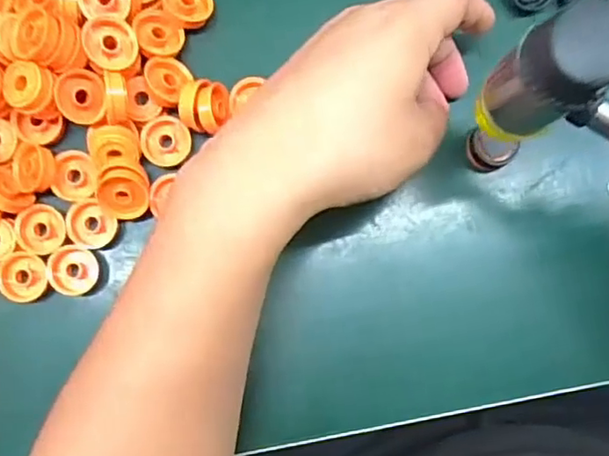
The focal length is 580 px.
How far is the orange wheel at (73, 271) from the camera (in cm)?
30.4
